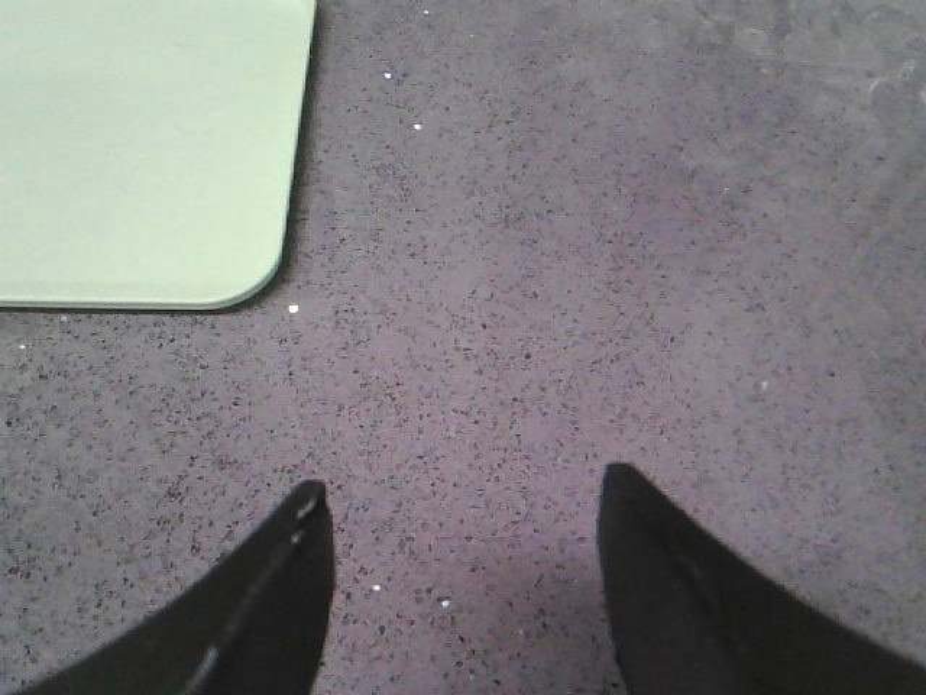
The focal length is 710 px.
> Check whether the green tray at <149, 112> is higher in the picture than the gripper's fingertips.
Yes.
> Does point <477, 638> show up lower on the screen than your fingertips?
Yes.
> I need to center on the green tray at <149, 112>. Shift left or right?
Left.
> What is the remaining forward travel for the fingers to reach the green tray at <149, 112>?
33.4 cm.
